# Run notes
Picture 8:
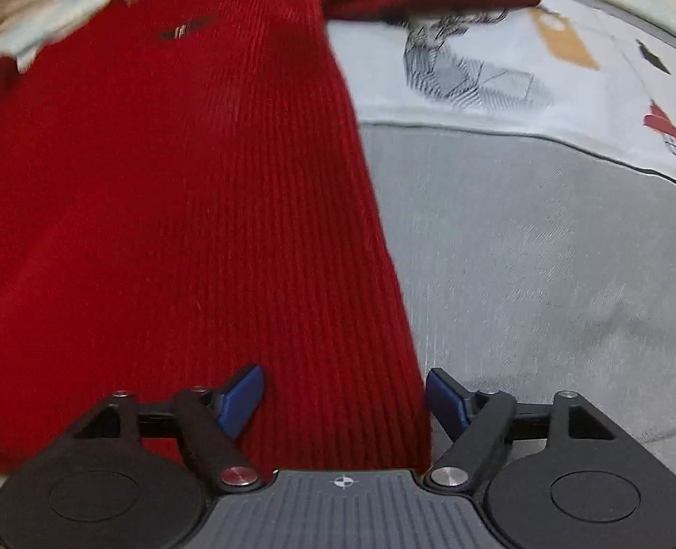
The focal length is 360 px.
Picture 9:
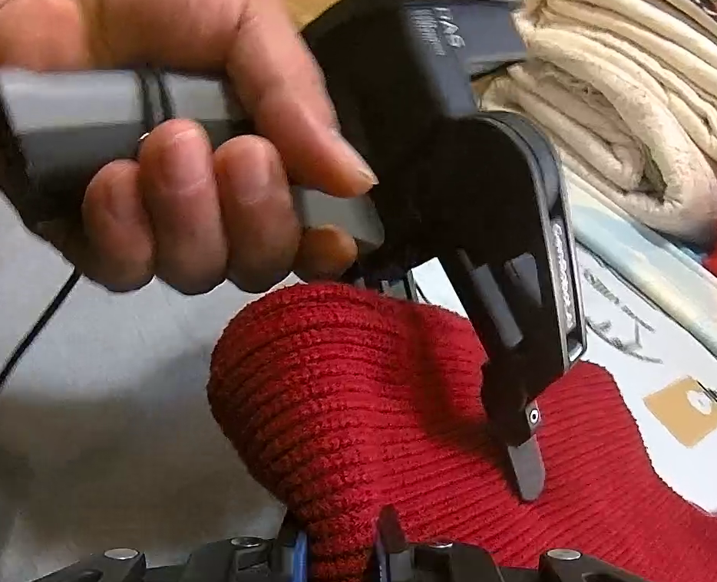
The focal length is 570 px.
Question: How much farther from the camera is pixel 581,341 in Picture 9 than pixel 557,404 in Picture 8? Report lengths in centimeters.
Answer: 10.1 centimeters

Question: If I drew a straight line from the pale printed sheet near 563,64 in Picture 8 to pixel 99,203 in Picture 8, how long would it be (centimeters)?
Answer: ~35.6 centimeters

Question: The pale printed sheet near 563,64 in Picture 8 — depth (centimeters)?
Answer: ~21.3 centimeters

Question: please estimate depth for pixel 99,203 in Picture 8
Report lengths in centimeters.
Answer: ~18.5 centimeters

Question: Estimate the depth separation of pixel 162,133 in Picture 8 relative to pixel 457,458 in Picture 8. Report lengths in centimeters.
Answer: ~13.6 centimeters

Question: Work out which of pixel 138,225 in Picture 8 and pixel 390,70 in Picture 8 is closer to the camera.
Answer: Pixel 138,225 in Picture 8

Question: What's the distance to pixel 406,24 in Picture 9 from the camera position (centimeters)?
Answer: ~15.7 centimeters

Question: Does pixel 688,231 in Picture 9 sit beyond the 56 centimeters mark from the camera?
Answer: Yep

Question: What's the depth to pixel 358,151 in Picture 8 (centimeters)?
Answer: ~17.2 centimeters

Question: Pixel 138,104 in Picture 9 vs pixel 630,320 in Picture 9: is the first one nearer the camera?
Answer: Yep

